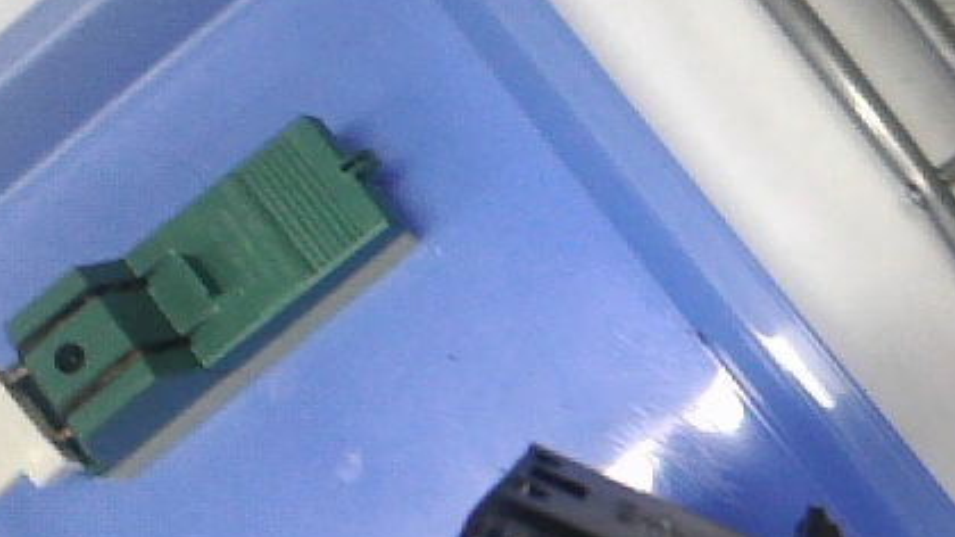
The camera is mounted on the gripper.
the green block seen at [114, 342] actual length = 11 centimetres
